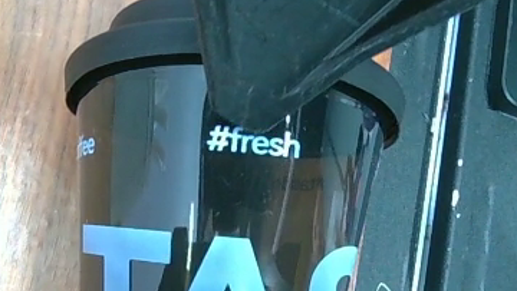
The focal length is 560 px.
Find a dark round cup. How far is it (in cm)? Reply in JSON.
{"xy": [223, 228], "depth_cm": 11.1}
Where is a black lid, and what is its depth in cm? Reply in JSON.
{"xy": [152, 33], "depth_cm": 10.9}
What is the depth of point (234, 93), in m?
0.098
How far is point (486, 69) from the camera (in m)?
0.248
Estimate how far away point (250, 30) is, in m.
0.087
